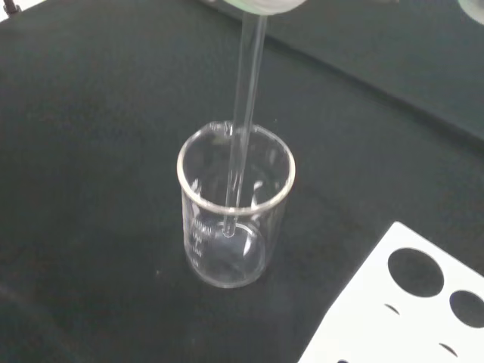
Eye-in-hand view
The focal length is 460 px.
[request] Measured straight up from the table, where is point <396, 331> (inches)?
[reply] It's 3.4 inches up.
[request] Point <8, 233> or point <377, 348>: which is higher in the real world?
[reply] It's point <377, 348>.
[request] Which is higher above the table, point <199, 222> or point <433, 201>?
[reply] Point <199, 222> is higher.
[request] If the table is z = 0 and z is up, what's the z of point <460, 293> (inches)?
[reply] It's 3.4 inches up.
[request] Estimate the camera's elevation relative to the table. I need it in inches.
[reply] The camera is at 11.9 inches.
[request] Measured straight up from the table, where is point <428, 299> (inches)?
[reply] Its height is 3.4 inches.
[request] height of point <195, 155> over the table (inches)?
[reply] It's 3.4 inches up.
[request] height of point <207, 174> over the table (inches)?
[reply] It's 2.6 inches up.
